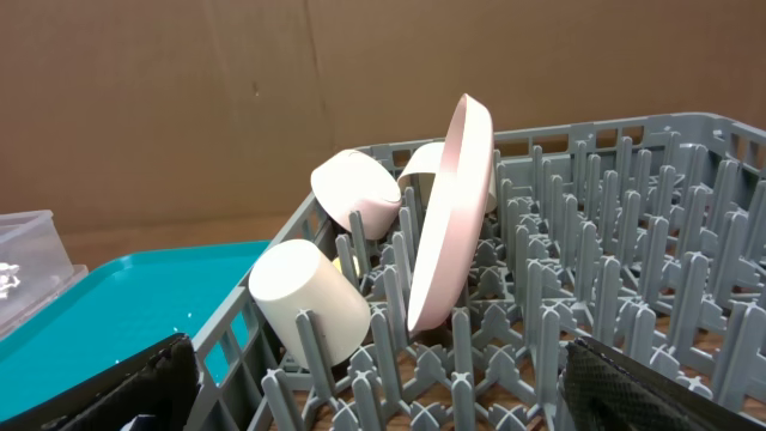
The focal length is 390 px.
Question: Relative to my gripper, is the white-pink dish near <461, 183> on the left or the right?
Answer: right

Question: How far are the fingers' ends from the grey rack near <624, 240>? In mm, please. Leave out the unit.
Answer: 358

